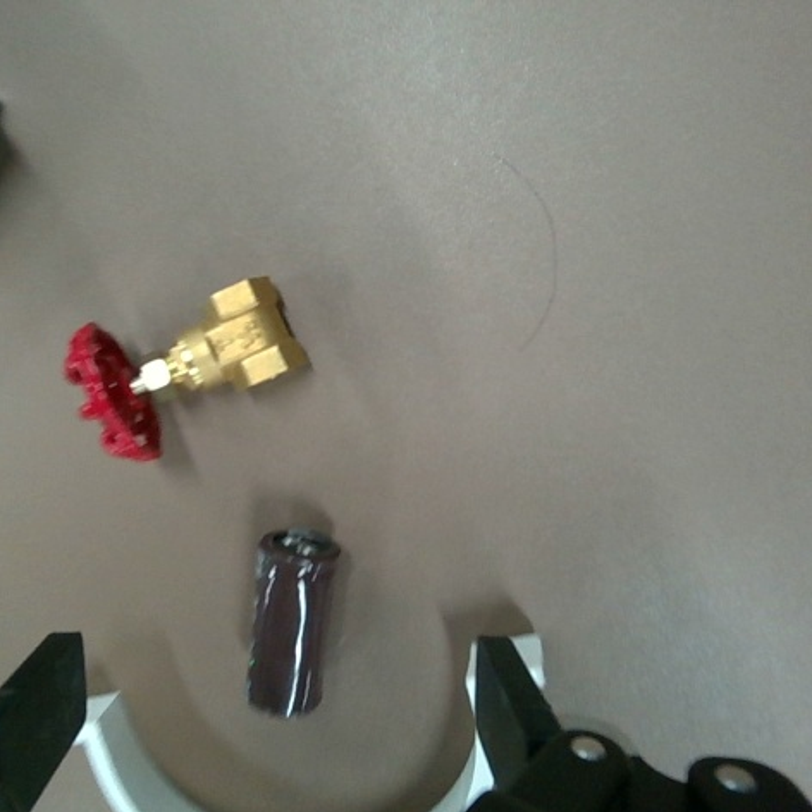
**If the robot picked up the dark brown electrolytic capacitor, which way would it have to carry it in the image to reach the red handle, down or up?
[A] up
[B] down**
[A]

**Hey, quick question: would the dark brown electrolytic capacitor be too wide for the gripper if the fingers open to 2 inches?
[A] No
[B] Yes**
[A]

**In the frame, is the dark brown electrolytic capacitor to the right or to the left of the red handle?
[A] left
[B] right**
[B]

